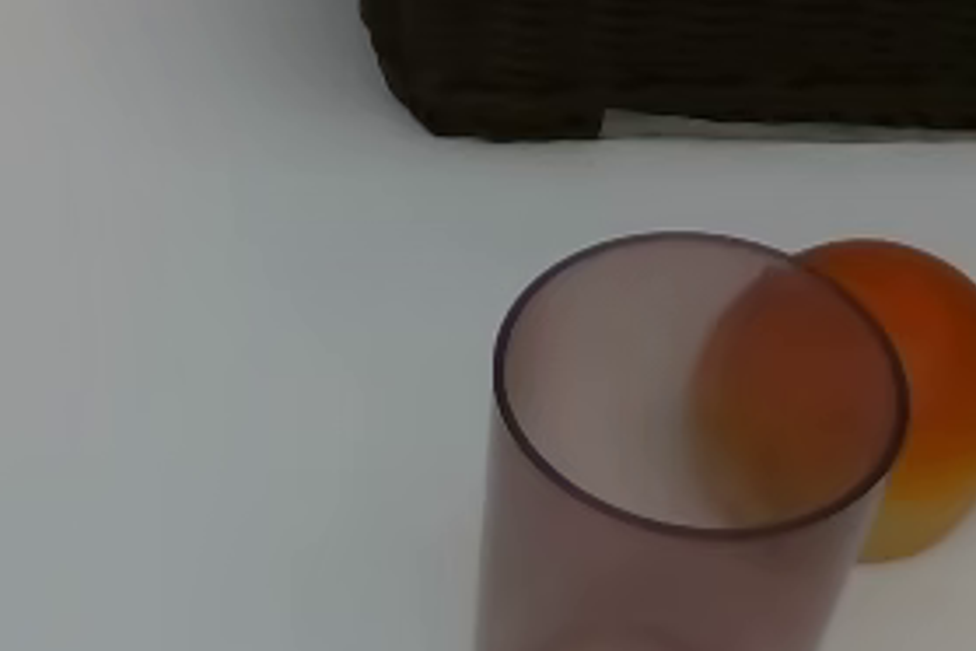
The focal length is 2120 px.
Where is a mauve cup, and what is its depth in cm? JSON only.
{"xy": [701, 407], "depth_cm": 40.7}
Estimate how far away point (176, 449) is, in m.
0.483
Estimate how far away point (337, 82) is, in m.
0.550
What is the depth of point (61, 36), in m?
0.561
